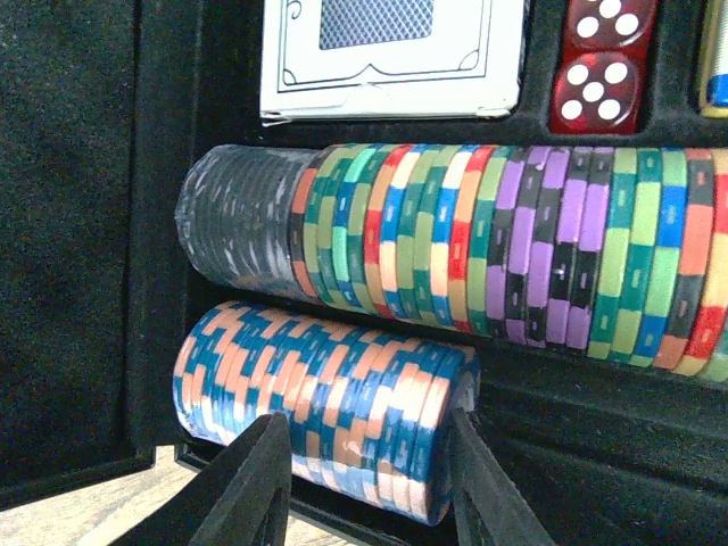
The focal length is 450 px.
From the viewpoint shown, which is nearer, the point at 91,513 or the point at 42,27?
the point at 42,27

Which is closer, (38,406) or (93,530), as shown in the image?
(38,406)

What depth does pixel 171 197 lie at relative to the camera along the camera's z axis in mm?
118

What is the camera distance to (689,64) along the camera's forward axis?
8.1 cm

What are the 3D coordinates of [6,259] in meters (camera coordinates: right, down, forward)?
(-0.088, -0.004, 0.107)

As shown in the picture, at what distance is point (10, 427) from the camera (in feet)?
0.362

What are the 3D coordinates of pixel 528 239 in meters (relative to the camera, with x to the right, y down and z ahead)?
(0.026, -0.006, 0.073)

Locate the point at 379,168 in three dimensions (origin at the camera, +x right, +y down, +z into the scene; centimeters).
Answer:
(0.2, -2.2, 8.9)

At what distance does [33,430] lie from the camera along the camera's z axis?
0.372ft

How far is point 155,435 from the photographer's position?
12.6 cm

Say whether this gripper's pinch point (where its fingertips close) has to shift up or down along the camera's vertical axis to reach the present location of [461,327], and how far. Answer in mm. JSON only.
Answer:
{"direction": "up", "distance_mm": 25}

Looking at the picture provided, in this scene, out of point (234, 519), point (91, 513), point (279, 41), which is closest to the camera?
point (234, 519)

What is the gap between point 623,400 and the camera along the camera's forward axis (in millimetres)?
103

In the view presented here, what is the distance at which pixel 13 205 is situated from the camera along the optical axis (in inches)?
4.22

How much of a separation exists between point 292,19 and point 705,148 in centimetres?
9.5

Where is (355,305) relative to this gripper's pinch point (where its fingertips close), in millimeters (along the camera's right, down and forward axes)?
(-3, -28, 3)

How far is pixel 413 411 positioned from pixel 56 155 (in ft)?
0.353

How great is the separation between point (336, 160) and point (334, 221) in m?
0.015

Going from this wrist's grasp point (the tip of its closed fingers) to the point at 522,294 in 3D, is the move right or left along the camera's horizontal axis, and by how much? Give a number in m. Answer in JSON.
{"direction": "right", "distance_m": 0.026}

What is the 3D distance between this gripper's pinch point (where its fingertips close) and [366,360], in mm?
17

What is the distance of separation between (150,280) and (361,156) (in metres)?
0.070

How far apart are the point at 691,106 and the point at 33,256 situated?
0.487ft

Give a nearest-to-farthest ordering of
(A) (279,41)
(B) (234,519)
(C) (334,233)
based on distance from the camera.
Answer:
1. (B) (234,519)
2. (C) (334,233)
3. (A) (279,41)

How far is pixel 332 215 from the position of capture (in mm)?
90

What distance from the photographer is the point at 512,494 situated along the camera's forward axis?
60 mm

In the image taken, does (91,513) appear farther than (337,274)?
Yes
